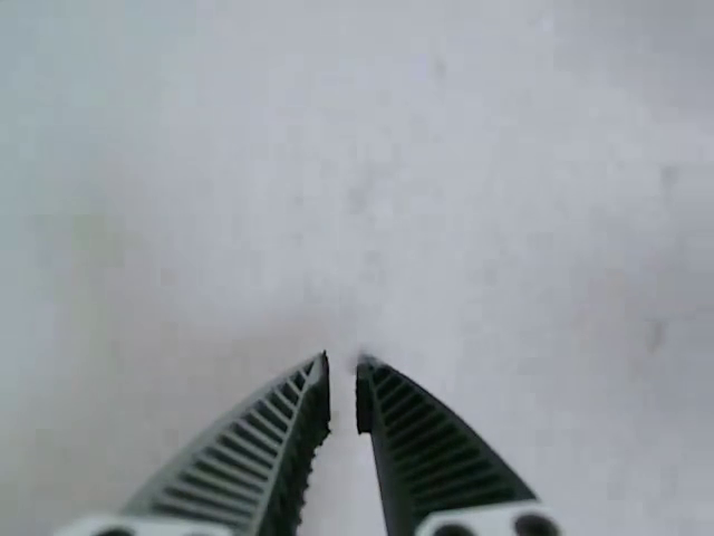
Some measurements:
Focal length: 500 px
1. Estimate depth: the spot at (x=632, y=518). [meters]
Roughly 0.132 meters.
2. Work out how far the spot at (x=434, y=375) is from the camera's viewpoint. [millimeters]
It's about 151 millimeters away.
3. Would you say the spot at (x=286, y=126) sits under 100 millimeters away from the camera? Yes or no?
No.
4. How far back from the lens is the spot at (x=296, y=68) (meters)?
Roughly 0.189 meters from the viewpoint.
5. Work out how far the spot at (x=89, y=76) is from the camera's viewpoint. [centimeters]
Around 20.0 centimeters.
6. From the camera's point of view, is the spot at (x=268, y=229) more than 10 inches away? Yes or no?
No.
